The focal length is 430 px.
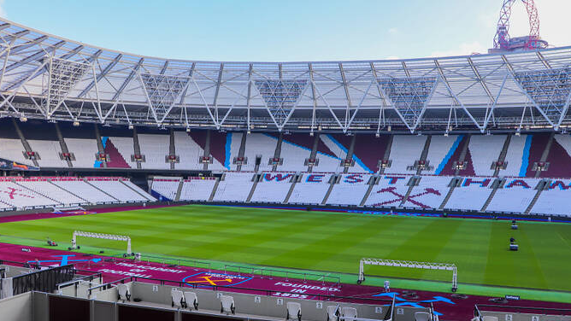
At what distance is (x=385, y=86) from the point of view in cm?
5771

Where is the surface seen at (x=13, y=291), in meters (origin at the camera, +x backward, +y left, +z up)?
(-9.62, 6.02, -2.90)

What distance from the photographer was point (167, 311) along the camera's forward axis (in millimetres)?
7959

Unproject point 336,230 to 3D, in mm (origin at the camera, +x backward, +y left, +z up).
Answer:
(-39745, -4663, -6385)

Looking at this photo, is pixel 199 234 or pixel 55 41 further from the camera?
pixel 55 41

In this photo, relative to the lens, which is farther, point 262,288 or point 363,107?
point 363,107

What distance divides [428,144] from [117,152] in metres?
50.3

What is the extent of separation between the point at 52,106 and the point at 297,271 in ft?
174

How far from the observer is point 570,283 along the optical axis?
2219cm

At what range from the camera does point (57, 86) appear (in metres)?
55.2

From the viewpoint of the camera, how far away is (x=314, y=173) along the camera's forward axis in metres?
69.0

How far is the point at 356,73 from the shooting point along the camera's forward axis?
2254 inches

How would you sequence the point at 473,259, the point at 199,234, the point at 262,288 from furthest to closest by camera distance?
the point at 199,234 → the point at 473,259 → the point at 262,288

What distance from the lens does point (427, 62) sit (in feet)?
165

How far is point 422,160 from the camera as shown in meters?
67.4

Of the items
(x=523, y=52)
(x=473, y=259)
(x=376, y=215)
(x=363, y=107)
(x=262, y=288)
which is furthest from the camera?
(x=363, y=107)

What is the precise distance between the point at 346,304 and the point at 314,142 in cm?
6417

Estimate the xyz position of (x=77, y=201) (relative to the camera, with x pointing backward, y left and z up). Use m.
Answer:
(-54.96, 26.32, -5.13)

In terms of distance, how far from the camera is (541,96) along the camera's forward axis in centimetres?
5289

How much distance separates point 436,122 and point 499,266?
41.2 metres

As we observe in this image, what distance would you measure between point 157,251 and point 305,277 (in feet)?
38.1

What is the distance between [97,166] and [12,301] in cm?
6370

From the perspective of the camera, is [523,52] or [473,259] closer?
[473,259]
